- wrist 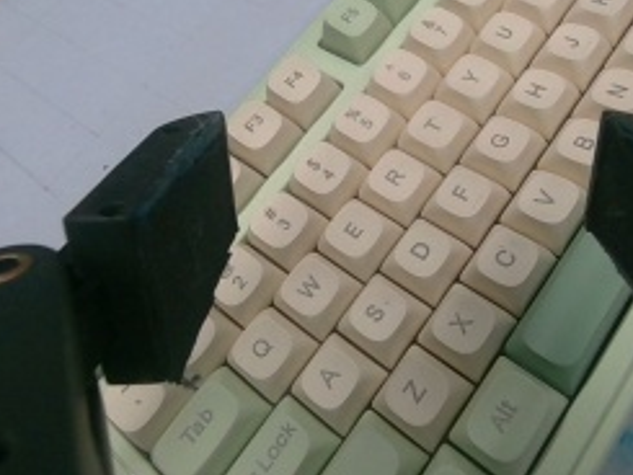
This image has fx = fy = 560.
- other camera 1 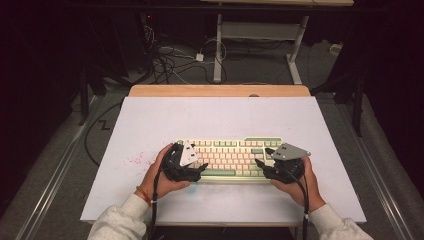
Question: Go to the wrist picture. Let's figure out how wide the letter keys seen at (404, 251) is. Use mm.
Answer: 16

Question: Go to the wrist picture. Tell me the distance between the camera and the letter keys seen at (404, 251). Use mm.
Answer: 144

